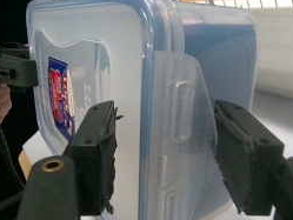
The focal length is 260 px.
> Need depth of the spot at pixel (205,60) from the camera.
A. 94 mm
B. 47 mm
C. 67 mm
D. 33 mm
A. 94 mm
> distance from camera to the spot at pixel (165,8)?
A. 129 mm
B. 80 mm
B. 80 mm
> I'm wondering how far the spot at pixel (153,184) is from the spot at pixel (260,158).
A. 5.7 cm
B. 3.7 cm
B. 3.7 cm
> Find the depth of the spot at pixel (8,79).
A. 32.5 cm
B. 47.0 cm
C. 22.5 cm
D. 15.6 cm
C. 22.5 cm
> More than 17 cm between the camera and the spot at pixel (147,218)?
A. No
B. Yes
A. No
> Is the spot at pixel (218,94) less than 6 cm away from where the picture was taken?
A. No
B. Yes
A. No
